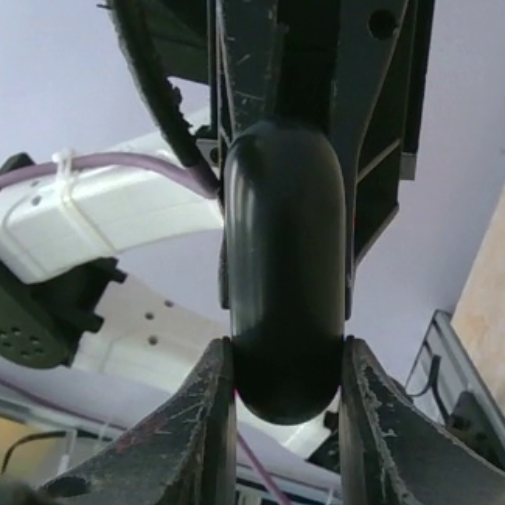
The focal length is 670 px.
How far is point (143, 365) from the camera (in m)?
0.491
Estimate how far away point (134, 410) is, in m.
0.865
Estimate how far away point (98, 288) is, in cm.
48.4
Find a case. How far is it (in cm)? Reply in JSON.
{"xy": [285, 255], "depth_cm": 13.3}
